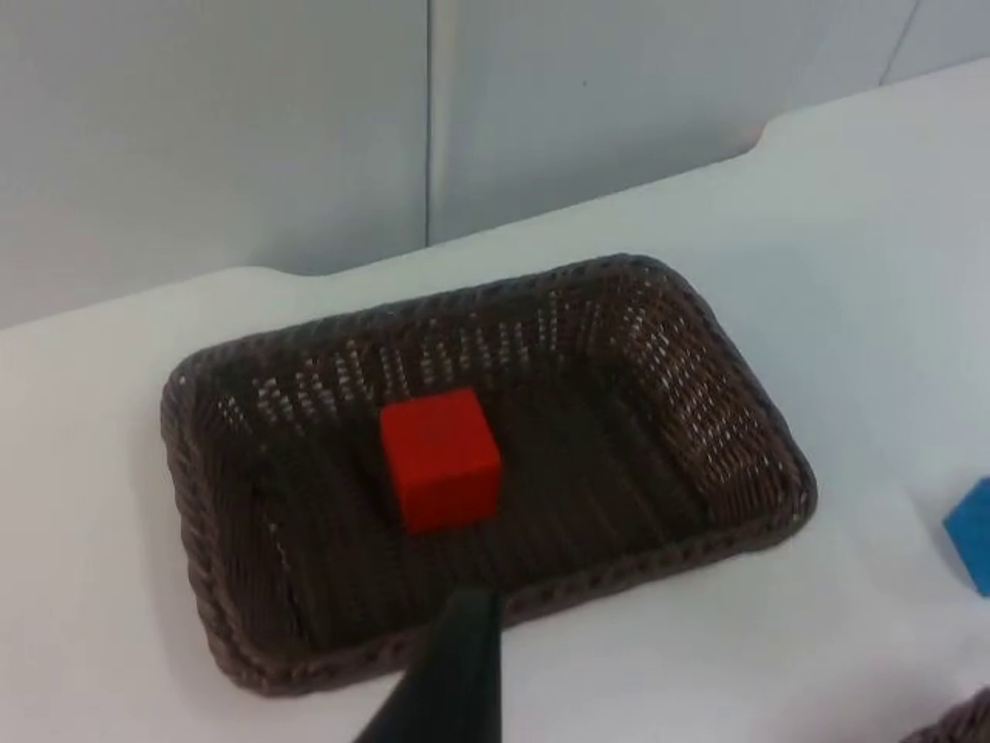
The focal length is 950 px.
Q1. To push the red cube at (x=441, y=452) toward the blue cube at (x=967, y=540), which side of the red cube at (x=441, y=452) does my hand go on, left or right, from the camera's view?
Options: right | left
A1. left

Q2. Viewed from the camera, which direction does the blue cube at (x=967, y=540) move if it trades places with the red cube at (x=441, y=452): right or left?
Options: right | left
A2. left

